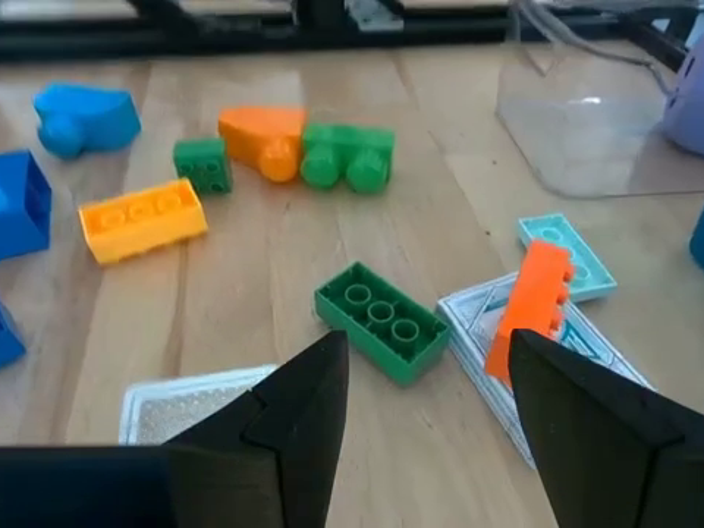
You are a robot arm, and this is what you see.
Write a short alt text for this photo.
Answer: Colourful toy building bricks are scattered on a wooden surface in front of a black gripper.
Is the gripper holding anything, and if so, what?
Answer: Nothing between its fingers
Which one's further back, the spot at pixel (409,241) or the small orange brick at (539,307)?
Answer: The spot at pixel (409,241)
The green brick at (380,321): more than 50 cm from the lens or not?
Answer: No
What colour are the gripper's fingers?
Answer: The gripper's fingers are black.
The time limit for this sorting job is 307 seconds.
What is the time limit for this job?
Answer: 307 seconds
